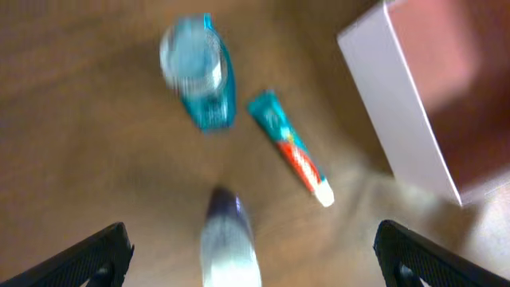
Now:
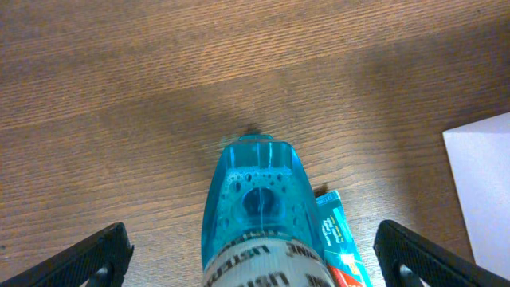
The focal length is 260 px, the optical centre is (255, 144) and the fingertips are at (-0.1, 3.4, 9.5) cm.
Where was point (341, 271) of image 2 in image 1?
[282, 142]
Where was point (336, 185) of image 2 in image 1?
[271, 86]
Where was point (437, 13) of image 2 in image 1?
out of view
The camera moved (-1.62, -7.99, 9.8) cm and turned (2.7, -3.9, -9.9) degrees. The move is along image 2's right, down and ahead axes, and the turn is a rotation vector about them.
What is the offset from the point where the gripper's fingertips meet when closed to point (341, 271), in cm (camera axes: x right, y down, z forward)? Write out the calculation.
In image 1: (282, 142)
Lens distortion: small
Corrected for the turn = (282, 142) rotated by (-2.7, 3.9, 9.9) degrees = (299, 161)
Shift in y = 161 − 271 = -110 px
Pixels from centre = 161 − 144 = 17 px
Depth = (focal length × move down − pixels from centre × move ahead) ÷ shift = (260 × (-7.99) − 17 × 9.8) ÷ (-110) = (-2077.4 − 166.6) ÷ (-110) = -2244 ÷ (-110) = 20.4 cm
Right of the camera ≈ 6.8 cm
Down from the camera ≈ 10.2 cm
From the fingertips = (right, down, depth) − fingertips = (6.8, 10.2, 20.4) − (-0.1, 3.4, 9.5) = (6.9, 6.8, 10.9) cm
Would the fingertips close on that exact spot? no
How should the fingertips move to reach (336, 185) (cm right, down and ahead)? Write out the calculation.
In image 1: (271, 86)
Lens distortion: small
Corrected for the turn = (271, 86) rotated by (-2.7, 3.9, 9.9) degrees = (297, 103)
Shift in y = 103 − 185 = -82 px
Pixels from centre = 103 − 144 = -41 px
Depth = (focal length × move down − pixels from centre × move ahead) ÷ shift = (260 × (-7.99) − (-41) × 9.8) ÷ (-82) = (-2077.4 − (-401.8)) ÷ (-82) = -1675.6 ÷ (-82) = 20.4 cm
Right of the camera = (x − centre x) × depth ÷ focal length = (336 − 255) × 20.4 ÷ 260 = 6.4 cm
Down from the camera = (y − centre y) × depth ÷ focal length = (185 − 144) × 20.4 ÷ 260 = 3.2 cm
From the fingertips = (right, down, depth) − fingertips = (6.4, 3.2, 20.4) − (-0.1, 3.4, 9.5) = (6.5, -0.2, 10.9) cm
Would the fingertips close on that exact spot? no
